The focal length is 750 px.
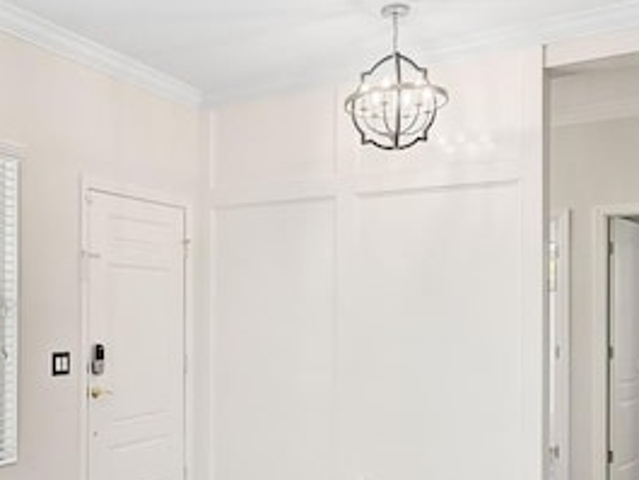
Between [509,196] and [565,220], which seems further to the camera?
[565,220]

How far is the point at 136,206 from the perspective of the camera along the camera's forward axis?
435cm

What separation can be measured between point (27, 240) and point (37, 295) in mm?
284

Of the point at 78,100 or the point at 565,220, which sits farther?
the point at 565,220

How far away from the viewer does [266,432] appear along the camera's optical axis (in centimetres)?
462

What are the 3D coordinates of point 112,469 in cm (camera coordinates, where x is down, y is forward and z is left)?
(131, 404, 118)

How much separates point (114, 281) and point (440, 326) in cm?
182

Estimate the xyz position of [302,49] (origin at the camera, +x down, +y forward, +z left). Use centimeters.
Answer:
(-102, 419, 12)

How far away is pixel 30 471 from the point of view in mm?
3465

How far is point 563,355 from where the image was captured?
5.71 meters

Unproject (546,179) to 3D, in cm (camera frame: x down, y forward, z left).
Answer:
(-28, 406, -110)

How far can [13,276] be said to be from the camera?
343cm

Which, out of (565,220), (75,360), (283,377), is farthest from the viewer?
(565,220)

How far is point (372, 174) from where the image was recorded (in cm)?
443

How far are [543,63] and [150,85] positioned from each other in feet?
7.03

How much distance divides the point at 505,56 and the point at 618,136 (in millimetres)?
1919

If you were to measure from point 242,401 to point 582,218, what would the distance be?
2807 mm

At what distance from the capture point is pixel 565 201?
19.2 feet

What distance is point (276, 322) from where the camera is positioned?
465cm

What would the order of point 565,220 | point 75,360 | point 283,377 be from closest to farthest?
point 75,360 → point 283,377 → point 565,220

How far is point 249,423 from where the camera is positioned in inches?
184

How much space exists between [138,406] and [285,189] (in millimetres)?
1591

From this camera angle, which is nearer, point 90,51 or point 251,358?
point 90,51
